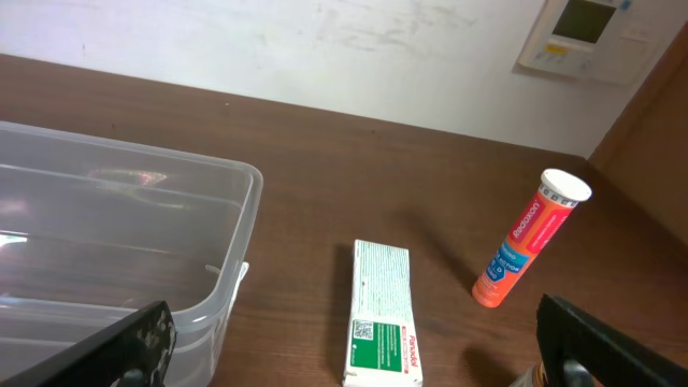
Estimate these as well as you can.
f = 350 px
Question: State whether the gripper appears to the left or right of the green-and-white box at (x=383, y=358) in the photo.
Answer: left

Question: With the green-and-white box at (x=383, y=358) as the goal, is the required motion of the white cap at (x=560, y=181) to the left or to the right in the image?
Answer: left

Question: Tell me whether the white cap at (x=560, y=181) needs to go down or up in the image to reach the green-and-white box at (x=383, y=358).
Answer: down

